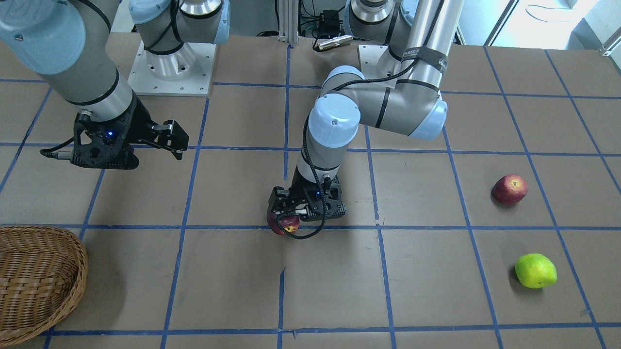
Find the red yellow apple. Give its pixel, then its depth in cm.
(510, 189), 86.9 cm
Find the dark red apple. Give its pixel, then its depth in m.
(289, 224), 0.795 m
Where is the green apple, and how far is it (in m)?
(534, 271), 0.758 m
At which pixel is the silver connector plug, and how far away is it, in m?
(336, 40), 1.183 m
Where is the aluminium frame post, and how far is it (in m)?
(288, 9), 1.088 m
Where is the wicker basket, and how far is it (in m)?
(43, 269), 0.755 m
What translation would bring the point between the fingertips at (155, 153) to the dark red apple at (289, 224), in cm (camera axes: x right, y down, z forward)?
24.0, 15.4, 16.1
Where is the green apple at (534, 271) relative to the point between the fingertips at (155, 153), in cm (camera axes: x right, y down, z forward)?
79.2, 25.5, 12.4
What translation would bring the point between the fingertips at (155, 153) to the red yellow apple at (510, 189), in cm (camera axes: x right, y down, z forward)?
80.3, 7.5, 23.5
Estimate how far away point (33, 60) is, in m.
0.352
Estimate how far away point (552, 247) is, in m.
0.860
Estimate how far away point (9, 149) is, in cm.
92.1
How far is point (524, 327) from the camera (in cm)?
76.4
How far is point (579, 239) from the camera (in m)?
0.869
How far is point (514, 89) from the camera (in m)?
1.139
